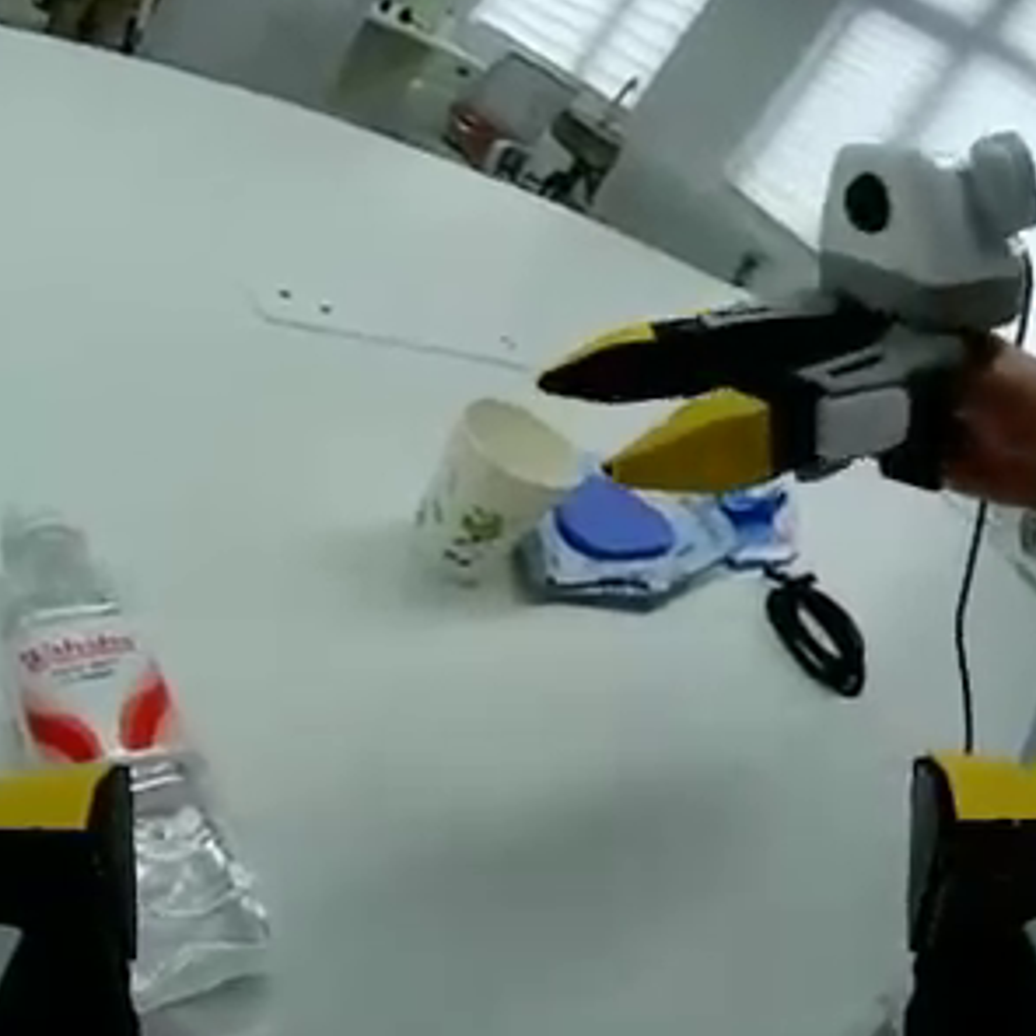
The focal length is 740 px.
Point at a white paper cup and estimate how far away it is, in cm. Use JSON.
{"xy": [505, 470], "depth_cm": 34.3}
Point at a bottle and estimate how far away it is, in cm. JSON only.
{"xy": [92, 684], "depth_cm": 17.6}
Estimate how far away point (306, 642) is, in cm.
30.4
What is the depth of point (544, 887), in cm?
26.6
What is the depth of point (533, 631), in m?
0.394
